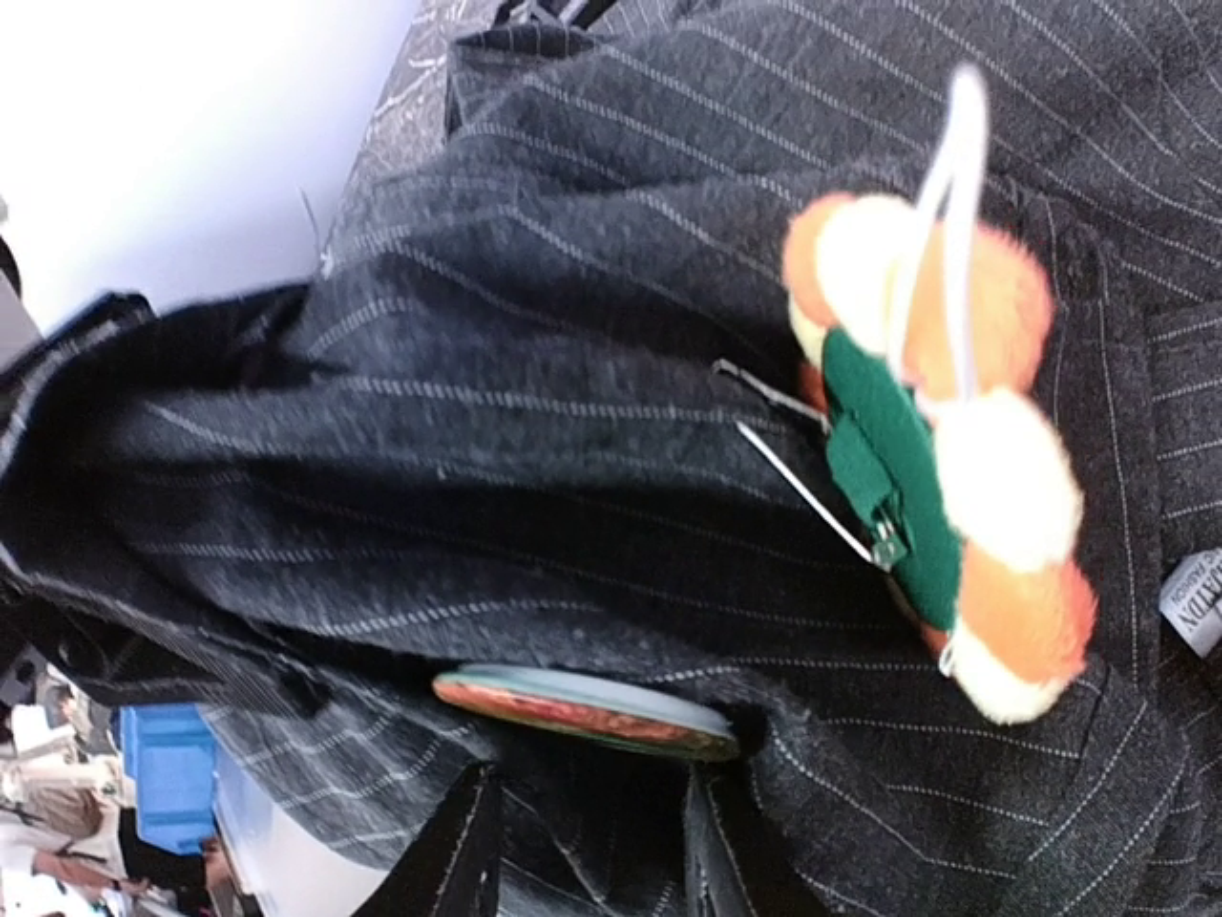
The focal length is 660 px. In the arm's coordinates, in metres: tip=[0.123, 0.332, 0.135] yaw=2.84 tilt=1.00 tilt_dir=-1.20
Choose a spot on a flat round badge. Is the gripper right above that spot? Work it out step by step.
Flat round badge: pixel (583, 711)
Going straight down, the gripper lands at: (595, 791)
Error right in the image ≈ 0.011 m
Error up in the image ≈ 0.015 m
Image right, in the arm's axes = (cos(yaw), sin(yaw)) = (cos(2.84), sin(2.84)) = (-0.955, 0.297)
Image up, in the arm's axes = (-sin(yaw), cos(yaw)) = (-0.297, -0.955)
Move = error right · image right + error up · image up = 0.011 · (-0.955, 0.297) + 0.015 · (-0.297, -0.955) = (-0.015, -0.011) m
Target = tip + move = (0.123, 0.332) + (-0.015, -0.011) = (0.108, 0.321) m
Length of the move = √((-0.015)² + (-0.011)²) = 0.019 m
Lined up (within 0.02 m)? 0.019 < 0.02, so yes
